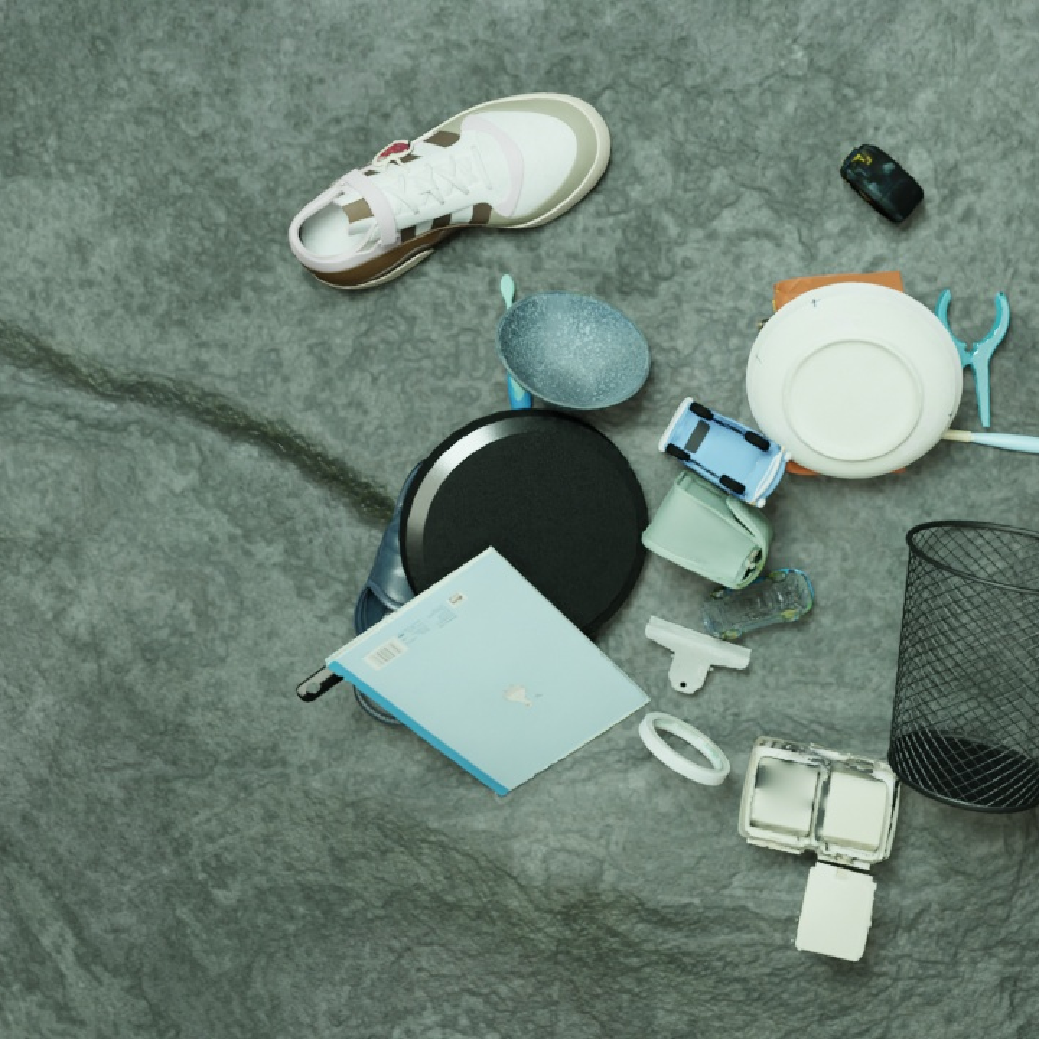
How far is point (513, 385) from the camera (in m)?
1.195
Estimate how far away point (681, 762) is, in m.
1.220
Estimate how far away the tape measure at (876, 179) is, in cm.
113.2
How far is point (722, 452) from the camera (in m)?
1.128
